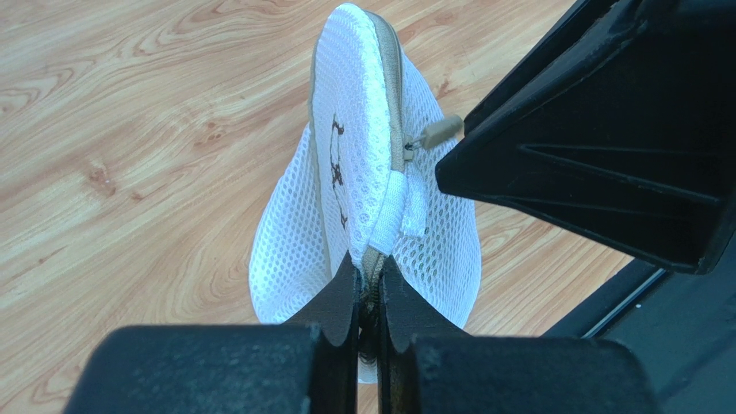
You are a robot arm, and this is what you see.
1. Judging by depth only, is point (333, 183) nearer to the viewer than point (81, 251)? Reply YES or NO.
YES
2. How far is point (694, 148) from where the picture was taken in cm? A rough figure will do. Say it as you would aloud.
nine centimetres
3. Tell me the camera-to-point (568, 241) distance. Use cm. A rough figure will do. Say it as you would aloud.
thirty centimetres
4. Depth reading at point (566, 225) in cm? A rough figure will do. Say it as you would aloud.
eleven centimetres
